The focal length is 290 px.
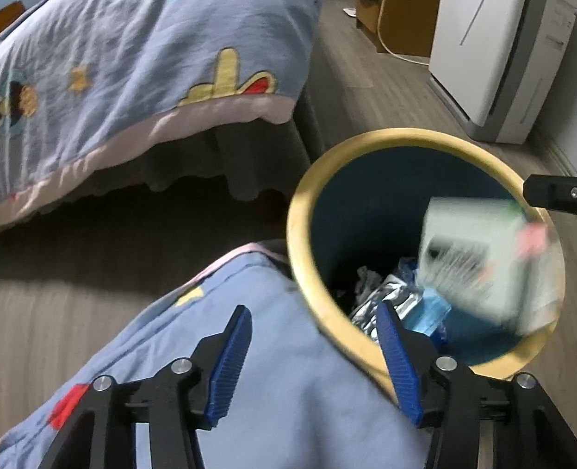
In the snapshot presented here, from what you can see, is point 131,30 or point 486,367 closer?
point 486,367

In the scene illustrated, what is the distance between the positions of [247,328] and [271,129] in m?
0.297

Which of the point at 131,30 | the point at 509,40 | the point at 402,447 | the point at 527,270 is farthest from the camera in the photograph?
the point at 509,40

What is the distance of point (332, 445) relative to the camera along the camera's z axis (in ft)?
0.495

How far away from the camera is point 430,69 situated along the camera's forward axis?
80.7 centimetres

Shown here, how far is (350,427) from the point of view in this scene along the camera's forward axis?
0.156 m

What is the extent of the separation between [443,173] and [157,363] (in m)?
0.344

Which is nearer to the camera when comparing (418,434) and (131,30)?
(418,434)

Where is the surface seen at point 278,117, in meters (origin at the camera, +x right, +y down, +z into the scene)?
(-0.009, -0.088, 0.202)

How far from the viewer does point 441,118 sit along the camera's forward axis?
0.723 metres

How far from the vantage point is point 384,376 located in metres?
0.153

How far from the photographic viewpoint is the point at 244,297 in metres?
0.215

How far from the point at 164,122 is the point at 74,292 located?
0.525 meters

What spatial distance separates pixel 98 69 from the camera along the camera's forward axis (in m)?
0.231

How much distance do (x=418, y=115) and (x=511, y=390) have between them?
84.6 centimetres

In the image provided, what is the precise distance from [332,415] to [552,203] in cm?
18.8

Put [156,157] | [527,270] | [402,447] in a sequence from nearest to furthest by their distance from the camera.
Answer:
1. [527,270]
2. [402,447]
3. [156,157]

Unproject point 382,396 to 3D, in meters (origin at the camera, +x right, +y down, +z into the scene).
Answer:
(0.062, 0.112, 0.166)

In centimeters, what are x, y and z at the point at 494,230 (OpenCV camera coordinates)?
(12.9, -0.3, 14.5)

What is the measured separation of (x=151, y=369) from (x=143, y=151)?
0.678 ft

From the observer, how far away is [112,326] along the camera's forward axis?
45.5 cm

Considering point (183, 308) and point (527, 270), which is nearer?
point (527, 270)

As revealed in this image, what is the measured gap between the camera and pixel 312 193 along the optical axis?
23.6cm
